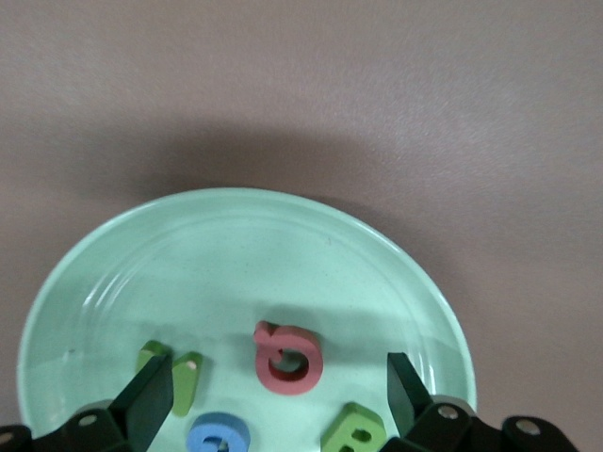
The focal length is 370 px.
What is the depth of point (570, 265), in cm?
16.3
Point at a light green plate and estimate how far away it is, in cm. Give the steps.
Location: (187, 268)
Edge pixels: (27, 320), (456, 320)
Span in the image = 456 - 27 = 429 px
True span ≈ 17.6 cm
Distance from the camera = focal length · true span / span in the image = 370 · 17.6 / 429 = 15.2 cm
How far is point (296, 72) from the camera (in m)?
0.151
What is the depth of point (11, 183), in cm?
16.7
